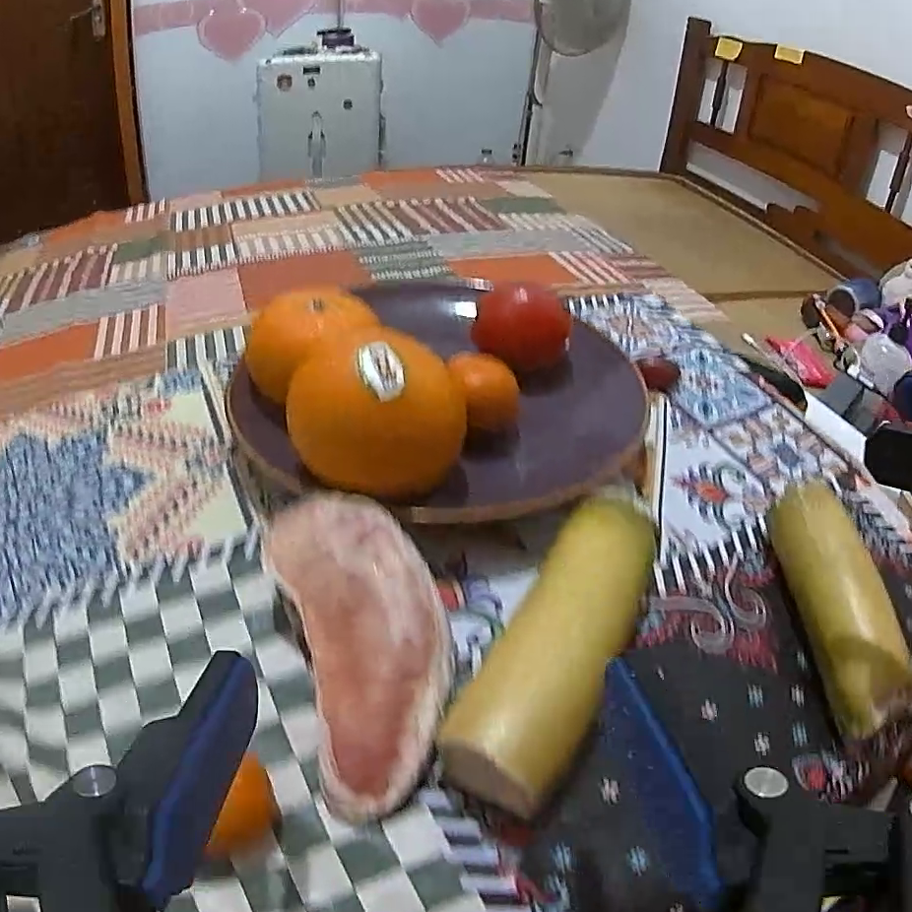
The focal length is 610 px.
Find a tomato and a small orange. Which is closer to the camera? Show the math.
Tomato: at (521, 324), depth ≈ 27.8 cm
Small orange: at (488, 386), depth ≈ 24.8 cm
Comparison: 24.8 < 27.8
Closer to the camera: small orange
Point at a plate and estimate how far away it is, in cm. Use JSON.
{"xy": [576, 435], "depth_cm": 26.5}
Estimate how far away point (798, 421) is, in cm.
31.1
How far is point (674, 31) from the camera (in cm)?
128.4
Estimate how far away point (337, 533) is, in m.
0.192
